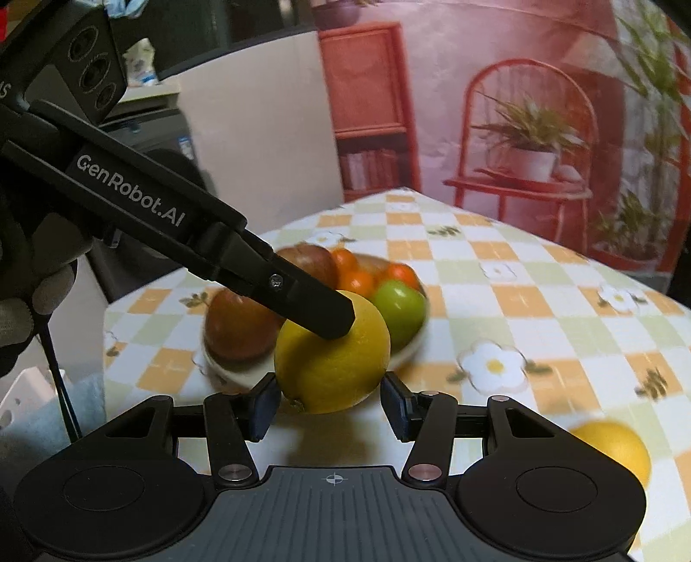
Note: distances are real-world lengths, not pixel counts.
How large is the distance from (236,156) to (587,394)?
51.18 inches

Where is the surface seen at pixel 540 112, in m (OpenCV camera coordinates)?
(0.535, -0.486, 0.586)

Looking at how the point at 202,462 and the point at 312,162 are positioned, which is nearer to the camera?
the point at 202,462

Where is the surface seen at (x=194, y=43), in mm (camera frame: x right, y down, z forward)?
(-593, -1132, 967)

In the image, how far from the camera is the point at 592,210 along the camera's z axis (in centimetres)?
68.3

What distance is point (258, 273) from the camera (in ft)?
0.34

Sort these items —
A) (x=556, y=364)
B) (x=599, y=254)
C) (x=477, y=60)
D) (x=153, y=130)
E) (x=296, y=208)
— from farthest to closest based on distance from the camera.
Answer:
(x=296, y=208) > (x=153, y=130) > (x=599, y=254) > (x=477, y=60) > (x=556, y=364)

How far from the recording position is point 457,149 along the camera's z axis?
0.71m

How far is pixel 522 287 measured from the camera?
296 millimetres

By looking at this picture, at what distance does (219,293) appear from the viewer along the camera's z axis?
0.24m

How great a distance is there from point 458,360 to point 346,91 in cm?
72.7

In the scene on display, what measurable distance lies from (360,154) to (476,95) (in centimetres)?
34.7

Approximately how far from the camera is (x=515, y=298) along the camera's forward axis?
28.4cm

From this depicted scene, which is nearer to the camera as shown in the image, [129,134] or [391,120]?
[391,120]

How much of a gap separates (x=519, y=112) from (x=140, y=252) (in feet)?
3.81

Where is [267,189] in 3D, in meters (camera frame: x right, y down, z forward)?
(-0.251, -0.448, 1.212)

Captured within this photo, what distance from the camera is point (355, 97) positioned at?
0.69 metres

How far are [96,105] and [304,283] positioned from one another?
0.16 meters

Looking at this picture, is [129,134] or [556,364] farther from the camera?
[129,134]

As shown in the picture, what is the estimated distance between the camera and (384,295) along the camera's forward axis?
23.7 cm

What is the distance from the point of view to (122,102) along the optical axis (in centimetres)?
75.5

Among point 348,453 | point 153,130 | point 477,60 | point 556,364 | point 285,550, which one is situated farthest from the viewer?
point 153,130

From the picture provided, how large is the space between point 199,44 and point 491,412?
5.180 feet
